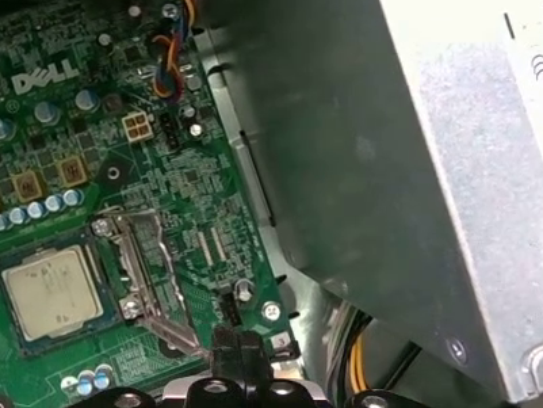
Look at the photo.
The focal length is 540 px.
point-to-point distance the socket lever at [175, 334]–the grey power supply box at [458, 91]	16.8 centimetres
camera range to the grey power supply box at [458, 91]	9.1 centimetres
point [240, 271] compared to point [461, 25], nearer	Point [461, 25]
Euclidean distance point [293, 205] to point [129, 68]	8.9 centimetres
measured depth of the socket lever at [175, 334]	22.4 centimetres
